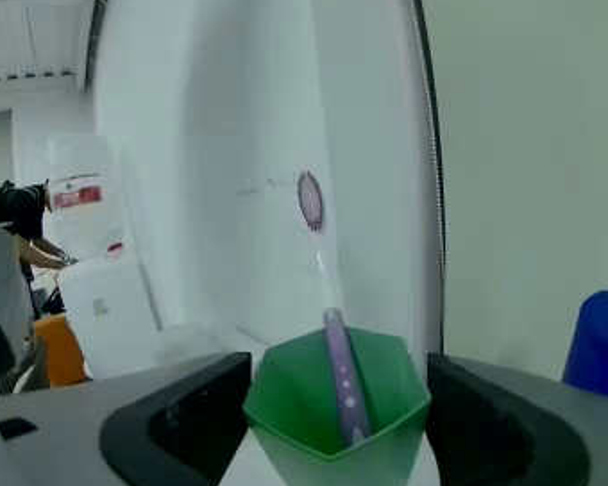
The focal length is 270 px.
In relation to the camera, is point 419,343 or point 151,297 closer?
point 419,343

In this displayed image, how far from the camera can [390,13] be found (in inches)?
9.55

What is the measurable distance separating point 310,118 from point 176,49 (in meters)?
0.38

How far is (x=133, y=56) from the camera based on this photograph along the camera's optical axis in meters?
0.65

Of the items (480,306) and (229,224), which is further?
(229,224)

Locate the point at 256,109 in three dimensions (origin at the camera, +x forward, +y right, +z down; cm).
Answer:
(24.6, -4.9, -12.9)

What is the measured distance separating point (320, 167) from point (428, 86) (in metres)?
0.19

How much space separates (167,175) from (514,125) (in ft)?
1.88

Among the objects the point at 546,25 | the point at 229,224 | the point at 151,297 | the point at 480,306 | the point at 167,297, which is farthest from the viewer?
the point at 151,297

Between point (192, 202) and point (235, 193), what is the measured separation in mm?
155

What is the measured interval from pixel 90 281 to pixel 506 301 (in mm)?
1134

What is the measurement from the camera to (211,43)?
29.0 cm

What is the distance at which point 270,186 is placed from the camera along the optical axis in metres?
0.25

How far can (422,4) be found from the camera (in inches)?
9.15

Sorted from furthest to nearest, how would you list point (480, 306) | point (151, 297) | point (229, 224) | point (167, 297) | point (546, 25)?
point (151, 297)
point (167, 297)
point (229, 224)
point (480, 306)
point (546, 25)

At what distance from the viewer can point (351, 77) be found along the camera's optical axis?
0.20 m

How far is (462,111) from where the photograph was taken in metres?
0.24

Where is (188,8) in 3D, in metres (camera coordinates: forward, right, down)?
(0.329, -0.195, -0.365)

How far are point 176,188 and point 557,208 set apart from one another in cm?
56.4

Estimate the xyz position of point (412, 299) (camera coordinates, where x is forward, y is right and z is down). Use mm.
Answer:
(325, 136, 74)

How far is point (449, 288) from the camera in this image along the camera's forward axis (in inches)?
11.66

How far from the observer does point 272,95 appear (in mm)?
224
